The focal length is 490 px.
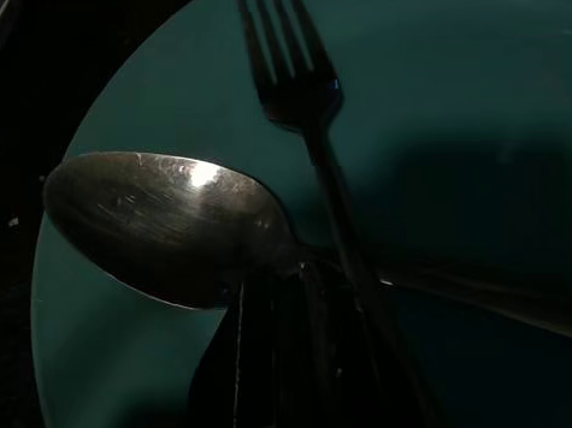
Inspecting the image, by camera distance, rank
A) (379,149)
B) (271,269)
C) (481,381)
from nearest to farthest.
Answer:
(481,381)
(271,269)
(379,149)

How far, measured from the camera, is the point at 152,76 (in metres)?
0.15

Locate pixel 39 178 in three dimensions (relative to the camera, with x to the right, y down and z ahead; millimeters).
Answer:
(-86, -12, 166)

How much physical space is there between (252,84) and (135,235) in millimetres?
65

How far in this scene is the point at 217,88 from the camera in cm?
14.9

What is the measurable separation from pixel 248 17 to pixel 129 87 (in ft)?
0.14

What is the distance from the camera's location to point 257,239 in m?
0.11

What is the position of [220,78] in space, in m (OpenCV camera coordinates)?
(-0.020, -0.041, 0.150)

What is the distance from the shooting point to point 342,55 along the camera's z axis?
0.15 metres

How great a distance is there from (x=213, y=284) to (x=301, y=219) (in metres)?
0.03

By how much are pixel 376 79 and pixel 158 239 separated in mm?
79

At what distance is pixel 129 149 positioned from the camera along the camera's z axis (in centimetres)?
13.9

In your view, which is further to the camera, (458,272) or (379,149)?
(379,149)

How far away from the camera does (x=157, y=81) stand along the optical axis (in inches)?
5.84

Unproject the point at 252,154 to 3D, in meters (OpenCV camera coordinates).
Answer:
(-0.009, -0.015, 0.124)

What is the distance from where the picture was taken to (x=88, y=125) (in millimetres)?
141

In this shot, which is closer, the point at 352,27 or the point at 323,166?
the point at 323,166

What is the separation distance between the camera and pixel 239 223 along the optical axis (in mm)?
111

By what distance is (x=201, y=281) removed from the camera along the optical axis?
106 millimetres

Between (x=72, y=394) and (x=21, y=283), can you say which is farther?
(x=21, y=283)

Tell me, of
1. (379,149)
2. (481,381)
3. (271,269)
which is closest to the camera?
(481,381)

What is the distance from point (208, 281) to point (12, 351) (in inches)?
2.67
